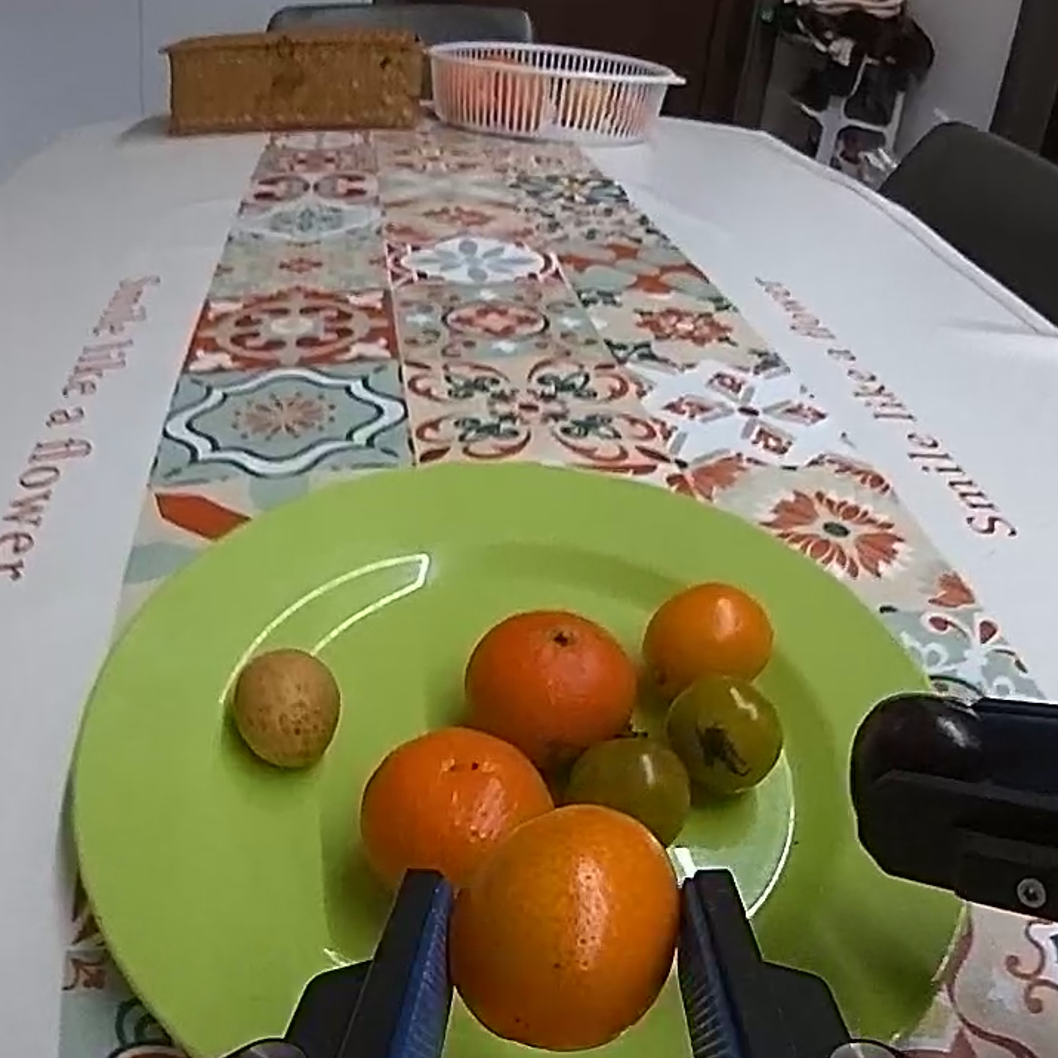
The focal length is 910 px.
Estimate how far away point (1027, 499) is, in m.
0.38
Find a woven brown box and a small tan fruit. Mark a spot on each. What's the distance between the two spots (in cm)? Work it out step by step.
Woven brown box: pixel (296, 82), depth ~ 72.6 cm
Small tan fruit: pixel (284, 706), depth ~ 20.3 cm
Gap in the image plane ~ 60.7 cm
Depth gap = 72.6 - 20.3 = 52.3 cm
Distance = sqrt(gap in the image plane**2 + depth gap**2) = sqrt(60.7**2 + 52.3**2) = 80.1 cm
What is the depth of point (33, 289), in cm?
43.7
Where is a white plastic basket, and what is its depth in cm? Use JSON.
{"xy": [551, 85], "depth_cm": 74.2}
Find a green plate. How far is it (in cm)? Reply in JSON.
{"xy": [222, 814], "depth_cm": 19.5}
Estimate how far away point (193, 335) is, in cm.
39.5
